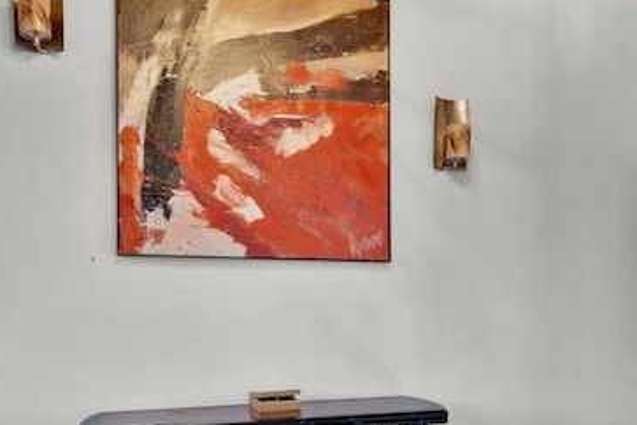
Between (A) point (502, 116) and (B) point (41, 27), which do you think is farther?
(A) point (502, 116)

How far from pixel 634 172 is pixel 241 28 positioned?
248 centimetres

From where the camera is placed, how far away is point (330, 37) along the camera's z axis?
3.05m

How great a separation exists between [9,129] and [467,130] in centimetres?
217

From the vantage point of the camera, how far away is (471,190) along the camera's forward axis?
3274 millimetres

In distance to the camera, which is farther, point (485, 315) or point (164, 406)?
point (485, 315)

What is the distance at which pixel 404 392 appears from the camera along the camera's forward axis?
3.01m

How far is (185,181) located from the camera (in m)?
2.74

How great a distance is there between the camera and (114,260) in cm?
261

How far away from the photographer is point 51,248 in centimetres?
254

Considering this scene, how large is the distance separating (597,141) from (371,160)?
1491 millimetres

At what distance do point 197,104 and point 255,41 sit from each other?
42cm

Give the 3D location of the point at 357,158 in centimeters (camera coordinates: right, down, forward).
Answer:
(19, -26, 304)

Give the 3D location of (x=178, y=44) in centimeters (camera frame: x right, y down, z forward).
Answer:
(-64, -75, 280)

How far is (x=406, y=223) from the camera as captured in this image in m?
3.12

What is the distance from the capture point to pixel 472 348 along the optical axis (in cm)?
318

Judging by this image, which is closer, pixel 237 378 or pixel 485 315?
pixel 237 378

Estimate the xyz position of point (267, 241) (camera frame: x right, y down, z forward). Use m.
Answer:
(-0.24, 0.14, 2.83)

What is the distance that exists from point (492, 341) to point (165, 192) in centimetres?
190

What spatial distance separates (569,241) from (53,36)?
286 cm

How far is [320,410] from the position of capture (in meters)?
2.53
